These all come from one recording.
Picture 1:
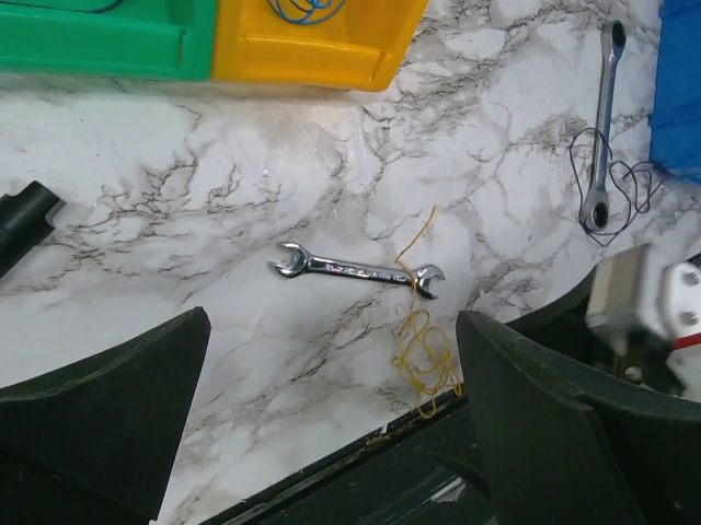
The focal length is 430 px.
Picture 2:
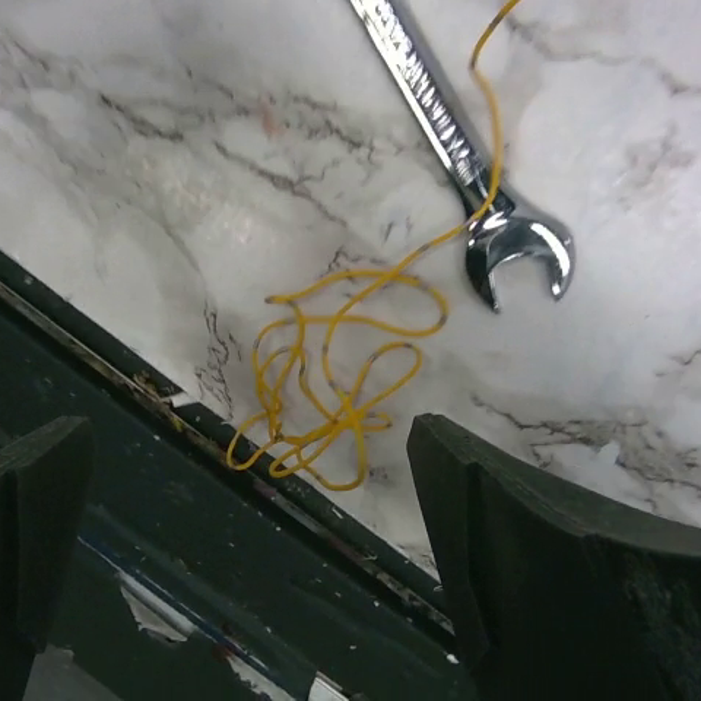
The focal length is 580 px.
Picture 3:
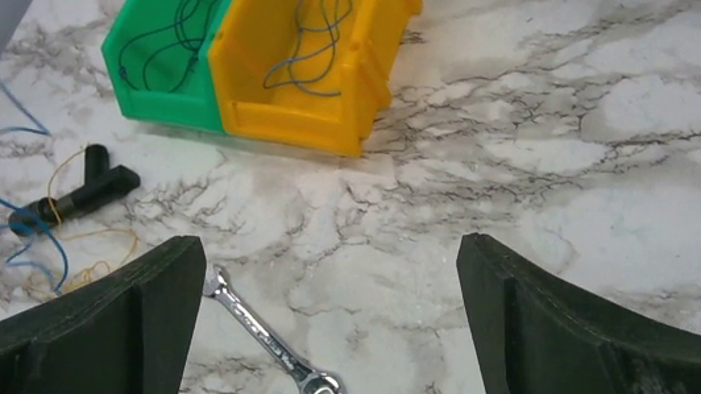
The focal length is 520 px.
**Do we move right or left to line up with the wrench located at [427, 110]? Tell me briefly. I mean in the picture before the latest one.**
Right.

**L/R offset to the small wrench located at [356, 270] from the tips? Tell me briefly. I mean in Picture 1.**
0.9 cm right, roughly.

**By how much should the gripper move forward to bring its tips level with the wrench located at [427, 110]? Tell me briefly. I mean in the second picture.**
7.2 cm.

